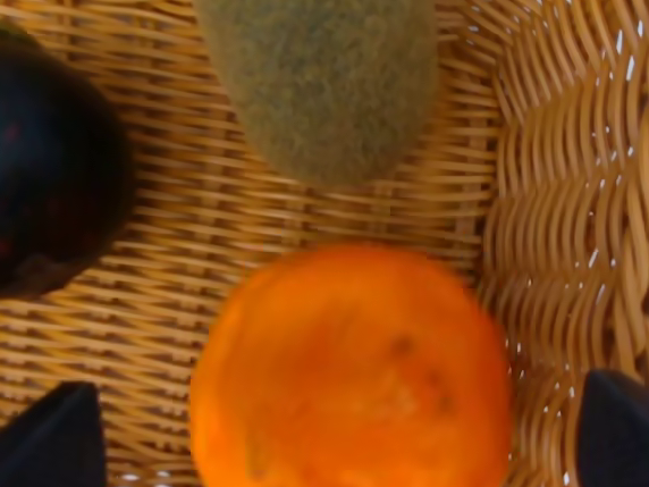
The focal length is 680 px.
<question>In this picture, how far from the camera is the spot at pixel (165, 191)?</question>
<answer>about 8.1 inches</answer>
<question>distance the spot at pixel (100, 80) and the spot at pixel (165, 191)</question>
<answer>about 1.5 inches</answer>
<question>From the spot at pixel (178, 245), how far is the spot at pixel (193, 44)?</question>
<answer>about 2.4 inches</answer>
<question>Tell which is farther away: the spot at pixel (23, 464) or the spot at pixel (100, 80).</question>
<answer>the spot at pixel (100, 80)</answer>
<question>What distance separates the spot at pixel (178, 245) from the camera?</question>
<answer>about 8.1 inches</answer>
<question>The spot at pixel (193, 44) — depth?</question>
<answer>about 8.1 inches</answer>
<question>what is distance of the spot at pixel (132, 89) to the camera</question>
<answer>about 8.1 inches</answer>
